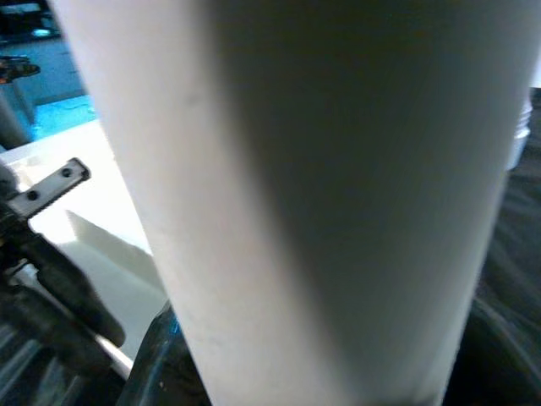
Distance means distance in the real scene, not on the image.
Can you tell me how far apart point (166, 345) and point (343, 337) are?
0.104 ft

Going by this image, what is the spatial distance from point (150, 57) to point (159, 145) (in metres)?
0.012

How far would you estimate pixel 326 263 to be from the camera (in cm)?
5.1

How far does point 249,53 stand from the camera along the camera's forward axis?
4.3 cm

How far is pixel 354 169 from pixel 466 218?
23 millimetres

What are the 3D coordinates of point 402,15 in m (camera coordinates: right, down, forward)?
(0.016, -0.022, 0.041)

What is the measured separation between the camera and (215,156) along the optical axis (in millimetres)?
48

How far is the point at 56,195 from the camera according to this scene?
18.1 centimetres

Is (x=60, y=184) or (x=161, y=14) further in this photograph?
(x=60, y=184)

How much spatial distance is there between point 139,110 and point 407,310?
52 millimetres

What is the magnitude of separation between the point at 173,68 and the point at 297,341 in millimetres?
46

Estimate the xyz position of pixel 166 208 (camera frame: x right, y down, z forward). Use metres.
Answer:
(-0.017, 0.001, 0.054)

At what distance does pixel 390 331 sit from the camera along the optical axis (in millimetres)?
56

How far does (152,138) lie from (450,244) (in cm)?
4.9

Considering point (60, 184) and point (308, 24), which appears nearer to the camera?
point (308, 24)

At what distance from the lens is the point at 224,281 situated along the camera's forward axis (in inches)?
2.18

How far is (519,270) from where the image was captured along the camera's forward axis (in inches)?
8.84

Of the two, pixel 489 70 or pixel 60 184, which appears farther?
pixel 60 184

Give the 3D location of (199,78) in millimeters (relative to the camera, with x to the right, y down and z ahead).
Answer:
(-10, -16, 46)

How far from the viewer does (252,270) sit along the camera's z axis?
5.3 centimetres

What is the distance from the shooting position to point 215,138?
4.7cm
